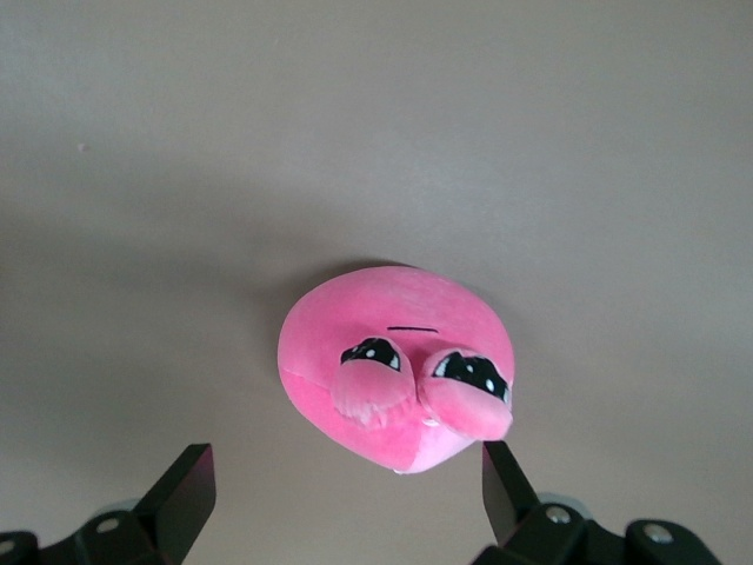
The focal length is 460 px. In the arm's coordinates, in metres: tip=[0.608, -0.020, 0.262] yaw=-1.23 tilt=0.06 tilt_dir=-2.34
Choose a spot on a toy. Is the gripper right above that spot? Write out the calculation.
Toy: pixel (395, 361)
Spot straight below the gripper: (353, 371)
Error right in the picture ~ 0.023 m
Error up in the picture ~ 0.002 m
Picture right, in the arm's axes = (cos(yaw), sin(yaw)) = (cos(-1.23), sin(-1.23)) = (0.334, -0.942)
Picture up, in the arm's axes = (-sin(yaw), cos(yaw)) = (0.942, 0.334)
Move = error right * picture right + error up * picture up = 0.023 * (0.334, -0.942) + 0.002 * (0.942, 0.334) = (0.010, -0.021) m
Goal = tip + move = (0.608, -0.020) + (0.010, -0.021) = (0.618, -0.041) m
Distance to move = sqrt(0.010**2 + (-0.021)**2) = 0.023 m
Lined up (within 0.02 m)? 0.023 >= 0.02, so no
